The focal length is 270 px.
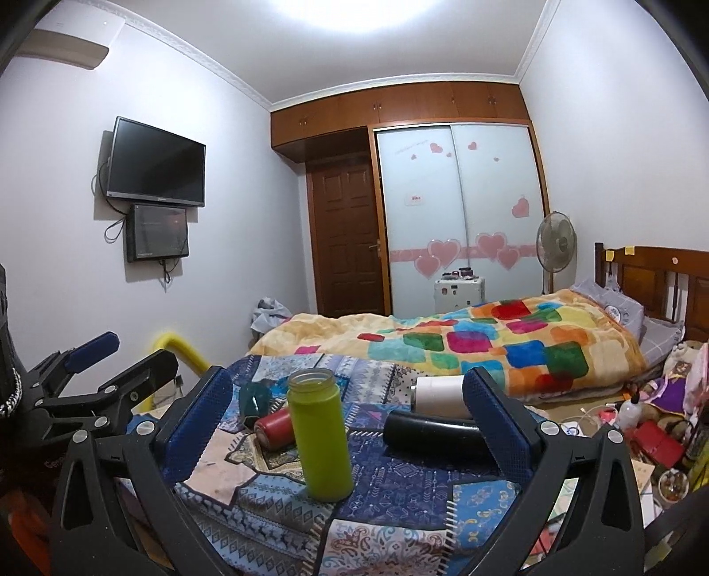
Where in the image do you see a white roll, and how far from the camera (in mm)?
(441, 395), 432 mm

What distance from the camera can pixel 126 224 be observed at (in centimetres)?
101.5

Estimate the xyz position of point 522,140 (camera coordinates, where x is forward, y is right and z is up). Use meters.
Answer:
(1.794, 1.570, 1.374)

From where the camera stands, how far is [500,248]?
2045 millimetres

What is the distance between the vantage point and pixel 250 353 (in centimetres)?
99.9

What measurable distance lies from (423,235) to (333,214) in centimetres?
121.4

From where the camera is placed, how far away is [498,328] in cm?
96.1

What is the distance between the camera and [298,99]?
2.242 meters

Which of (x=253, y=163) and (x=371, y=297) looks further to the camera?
(x=371, y=297)

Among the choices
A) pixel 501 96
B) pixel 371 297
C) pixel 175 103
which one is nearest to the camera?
pixel 175 103

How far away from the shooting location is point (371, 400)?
27.83 inches

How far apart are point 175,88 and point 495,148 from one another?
99.90 inches

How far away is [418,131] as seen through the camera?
2081mm

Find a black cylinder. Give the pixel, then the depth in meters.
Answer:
(432,437), 0.343 meters

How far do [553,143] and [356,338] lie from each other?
2.156m

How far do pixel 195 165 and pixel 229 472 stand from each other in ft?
5.544

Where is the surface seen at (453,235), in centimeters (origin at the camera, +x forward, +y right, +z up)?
(215.9, 90.5, 49.1)

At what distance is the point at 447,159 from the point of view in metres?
2.054

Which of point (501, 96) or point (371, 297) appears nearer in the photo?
point (501, 96)
